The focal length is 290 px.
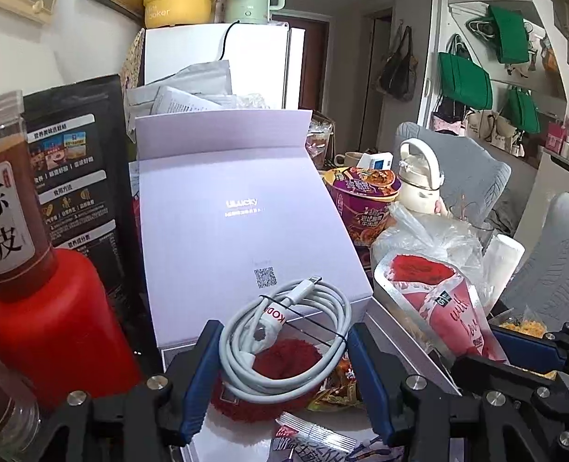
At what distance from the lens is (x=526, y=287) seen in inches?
18.87

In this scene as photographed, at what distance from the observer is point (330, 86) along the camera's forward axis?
3.291 meters

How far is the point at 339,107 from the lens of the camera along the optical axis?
3.216 metres

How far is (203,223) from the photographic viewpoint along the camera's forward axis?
284 millimetres

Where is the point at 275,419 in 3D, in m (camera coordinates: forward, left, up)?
(0.194, 0.007, -0.151)

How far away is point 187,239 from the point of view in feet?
0.883

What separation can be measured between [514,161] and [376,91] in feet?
5.112

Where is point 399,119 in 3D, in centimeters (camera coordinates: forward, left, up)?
(197.7, -88.7, 88.5)

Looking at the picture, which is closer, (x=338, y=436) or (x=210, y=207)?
(x=338, y=436)

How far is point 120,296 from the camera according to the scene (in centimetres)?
25.9

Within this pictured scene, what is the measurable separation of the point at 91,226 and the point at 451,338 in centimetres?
28.1

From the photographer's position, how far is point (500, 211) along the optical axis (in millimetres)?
1578

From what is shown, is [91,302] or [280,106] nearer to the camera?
[91,302]

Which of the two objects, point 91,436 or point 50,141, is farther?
point 50,141

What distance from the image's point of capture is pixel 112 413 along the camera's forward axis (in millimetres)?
59

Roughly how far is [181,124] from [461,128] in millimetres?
1943

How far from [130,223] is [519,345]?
325 millimetres
